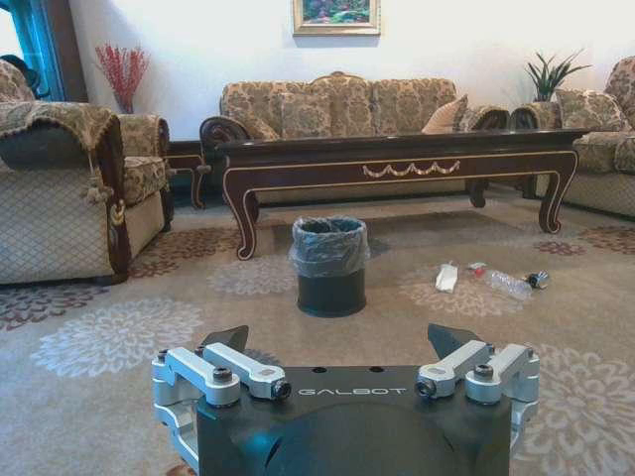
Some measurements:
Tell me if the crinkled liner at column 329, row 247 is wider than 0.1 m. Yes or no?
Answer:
yes
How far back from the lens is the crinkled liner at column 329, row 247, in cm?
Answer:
113.9 cm
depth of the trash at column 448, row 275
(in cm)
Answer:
143.0 cm
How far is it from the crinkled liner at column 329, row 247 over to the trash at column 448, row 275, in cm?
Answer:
54.1 cm
